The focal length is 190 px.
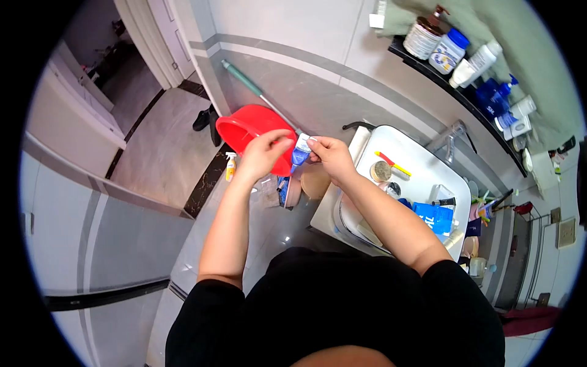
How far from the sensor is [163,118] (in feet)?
5.036

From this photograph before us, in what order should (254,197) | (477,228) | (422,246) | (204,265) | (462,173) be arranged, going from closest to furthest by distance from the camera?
(422,246)
(204,265)
(477,228)
(462,173)
(254,197)

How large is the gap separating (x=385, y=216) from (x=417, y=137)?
0.484 m

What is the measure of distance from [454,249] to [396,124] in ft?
1.731

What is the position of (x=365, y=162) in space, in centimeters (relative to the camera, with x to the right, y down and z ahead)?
(20.0, -7.2, 62.7)

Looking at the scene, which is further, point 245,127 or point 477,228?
point 245,127

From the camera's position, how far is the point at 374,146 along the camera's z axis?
2.029ft

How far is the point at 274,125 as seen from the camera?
1112 mm

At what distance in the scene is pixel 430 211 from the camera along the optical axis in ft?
1.828

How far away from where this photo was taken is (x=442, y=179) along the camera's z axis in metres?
0.601

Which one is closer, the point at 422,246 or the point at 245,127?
the point at 422,246

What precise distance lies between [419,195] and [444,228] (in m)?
0.169

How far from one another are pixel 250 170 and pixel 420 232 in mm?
309

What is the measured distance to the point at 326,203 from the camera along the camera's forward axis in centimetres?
61.5

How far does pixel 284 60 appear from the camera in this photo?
24.41 inches

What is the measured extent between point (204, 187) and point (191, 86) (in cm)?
132.1

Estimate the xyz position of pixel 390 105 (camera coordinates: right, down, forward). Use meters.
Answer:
(0.298, -0.279, 0.587)

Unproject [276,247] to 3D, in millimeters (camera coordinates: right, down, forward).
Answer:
(-224, 473, 1333)

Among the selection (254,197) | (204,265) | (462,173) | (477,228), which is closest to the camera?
(204,265)

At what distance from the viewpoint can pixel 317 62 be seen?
0.569 metres

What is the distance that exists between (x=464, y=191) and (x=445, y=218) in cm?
18.5

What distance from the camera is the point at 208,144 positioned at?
1.432 metres
